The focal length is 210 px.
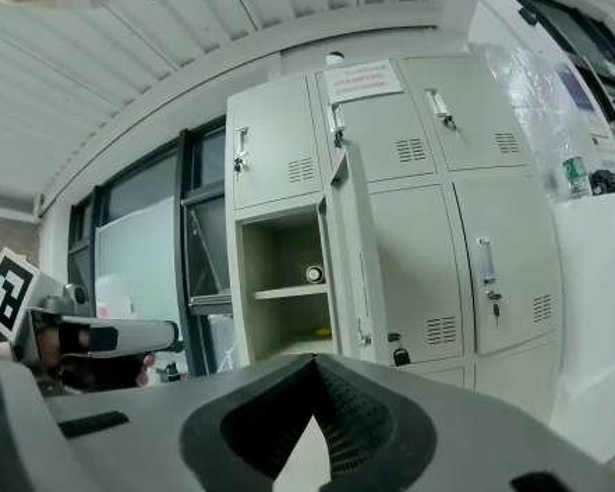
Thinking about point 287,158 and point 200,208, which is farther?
point 200,208

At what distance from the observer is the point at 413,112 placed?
0.482 metres

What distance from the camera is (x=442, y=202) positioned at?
1.454 ft

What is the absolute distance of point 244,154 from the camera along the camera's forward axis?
60.2cm

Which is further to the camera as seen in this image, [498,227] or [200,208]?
[200,208]

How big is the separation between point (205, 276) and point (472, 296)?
1695 mm

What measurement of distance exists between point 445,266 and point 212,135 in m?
2.113

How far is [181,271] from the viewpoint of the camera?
146.3cm

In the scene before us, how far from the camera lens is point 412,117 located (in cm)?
48.2

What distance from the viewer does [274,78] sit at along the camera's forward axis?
113.7 cm

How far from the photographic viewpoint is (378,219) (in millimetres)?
481

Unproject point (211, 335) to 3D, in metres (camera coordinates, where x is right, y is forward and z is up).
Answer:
(-0.808, 1.597, -0.738)

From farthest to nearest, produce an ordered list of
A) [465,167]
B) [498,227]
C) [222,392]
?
1. [465,167]
2. [498,227]
3. [222,392]

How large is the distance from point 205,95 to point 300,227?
1.437 meters

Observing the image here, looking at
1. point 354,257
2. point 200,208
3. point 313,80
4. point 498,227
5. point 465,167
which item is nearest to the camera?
point 354,257

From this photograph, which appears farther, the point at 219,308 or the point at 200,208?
the point at 200,208

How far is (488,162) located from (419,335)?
0.475 meters

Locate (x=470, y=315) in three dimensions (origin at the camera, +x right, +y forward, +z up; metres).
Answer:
(0.379, 0.398, -0.161)

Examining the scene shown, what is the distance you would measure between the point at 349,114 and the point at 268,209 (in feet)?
1.142

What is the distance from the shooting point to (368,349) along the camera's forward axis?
264 mm

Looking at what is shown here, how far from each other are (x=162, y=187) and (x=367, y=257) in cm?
226.0

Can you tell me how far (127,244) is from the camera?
186.6cm

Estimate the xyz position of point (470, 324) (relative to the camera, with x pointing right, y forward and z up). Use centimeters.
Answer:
(38.0, 39.5, -18.1)
